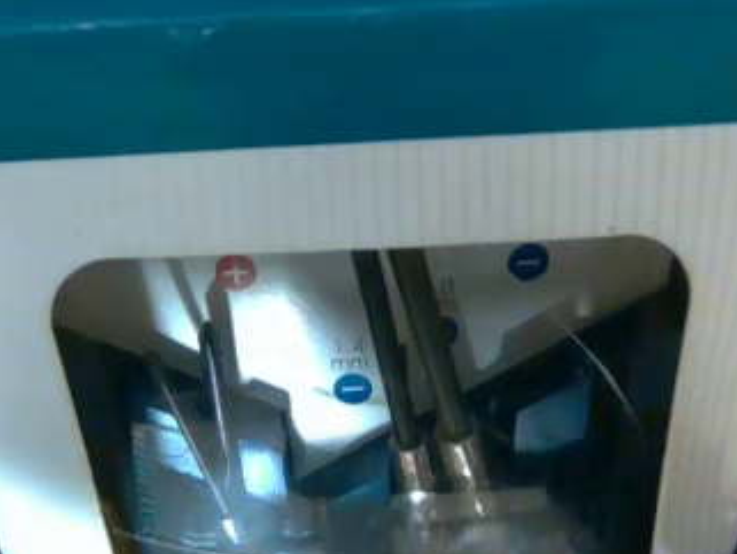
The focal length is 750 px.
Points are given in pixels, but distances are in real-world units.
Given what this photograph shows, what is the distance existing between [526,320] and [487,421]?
0.011 meters

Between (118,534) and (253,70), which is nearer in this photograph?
(253,70)

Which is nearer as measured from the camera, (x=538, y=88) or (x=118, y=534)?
(x=538, y=88)

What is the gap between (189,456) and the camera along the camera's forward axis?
0.074 metres

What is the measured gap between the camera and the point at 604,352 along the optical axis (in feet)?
0.228

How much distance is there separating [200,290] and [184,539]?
26 mm

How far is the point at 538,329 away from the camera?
7.1cm

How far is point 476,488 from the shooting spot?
0.250 ft

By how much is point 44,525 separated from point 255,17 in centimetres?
5.1

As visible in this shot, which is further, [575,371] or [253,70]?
[575,371]

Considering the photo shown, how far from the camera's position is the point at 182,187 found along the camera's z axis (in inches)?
2.12

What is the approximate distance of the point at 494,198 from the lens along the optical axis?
5.5 cm

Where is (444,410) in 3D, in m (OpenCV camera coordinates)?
(0.007, 0.013, 0.073)

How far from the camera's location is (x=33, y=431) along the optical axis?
64 millimetres

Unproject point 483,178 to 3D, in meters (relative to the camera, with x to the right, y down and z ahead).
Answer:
(0.008, -0.007, 0.054)

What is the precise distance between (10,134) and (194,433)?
3.5 centimetres

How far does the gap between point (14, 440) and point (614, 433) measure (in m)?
0.054

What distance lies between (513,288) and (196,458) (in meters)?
0.035

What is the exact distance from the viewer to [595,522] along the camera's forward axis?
7.5cm

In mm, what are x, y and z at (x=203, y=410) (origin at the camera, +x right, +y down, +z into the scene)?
(-16, 13, 74)

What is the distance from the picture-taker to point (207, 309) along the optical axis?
7.1cm
